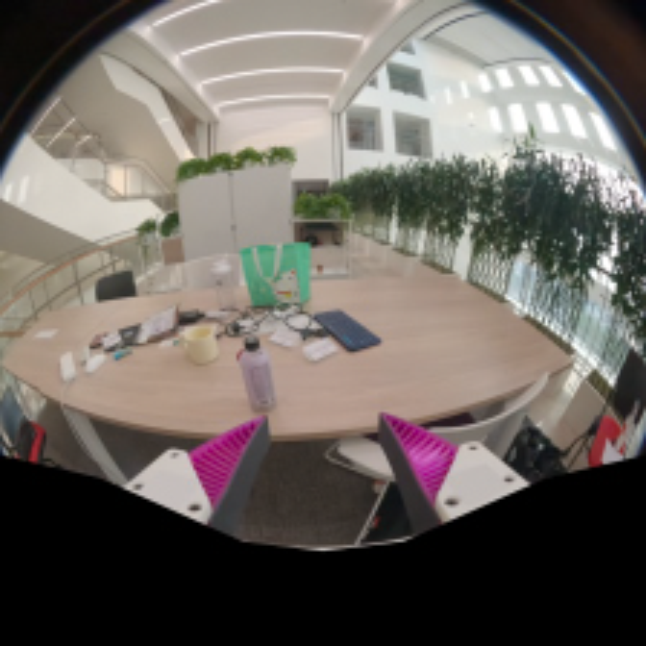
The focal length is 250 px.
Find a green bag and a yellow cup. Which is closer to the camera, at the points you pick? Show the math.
Green bag: at (275, 275), depth: about 100.4 cm
Yellow cup: at (200, 344), depth: about 67.0 cm
Compare the depths: 67.0 < 100.4
Closer: yellow cup
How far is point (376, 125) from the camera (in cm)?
509.9
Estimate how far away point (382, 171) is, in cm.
374.5
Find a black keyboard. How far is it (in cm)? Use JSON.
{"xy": [344, 327], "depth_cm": 88.1}
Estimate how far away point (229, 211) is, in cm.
290.8
